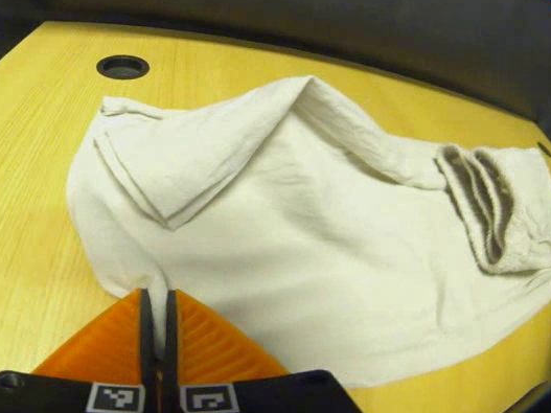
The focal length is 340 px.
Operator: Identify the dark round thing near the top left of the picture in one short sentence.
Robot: It looks like a round black cable grommet set into the tabletop.
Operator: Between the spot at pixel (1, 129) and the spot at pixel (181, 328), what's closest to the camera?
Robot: the spot at pixel (181, 328)
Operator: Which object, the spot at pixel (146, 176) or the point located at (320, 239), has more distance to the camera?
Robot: the point located at (320, 239)
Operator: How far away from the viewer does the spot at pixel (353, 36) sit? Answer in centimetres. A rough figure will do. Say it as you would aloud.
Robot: forty-one centimetres
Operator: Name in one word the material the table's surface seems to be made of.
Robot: Wood
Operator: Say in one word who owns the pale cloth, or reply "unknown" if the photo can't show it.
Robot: Unknown
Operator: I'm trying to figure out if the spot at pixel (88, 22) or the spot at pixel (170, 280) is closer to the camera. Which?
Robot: the spot at pixel (170, 280)
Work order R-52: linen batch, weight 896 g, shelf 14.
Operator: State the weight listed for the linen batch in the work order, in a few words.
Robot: 896 g
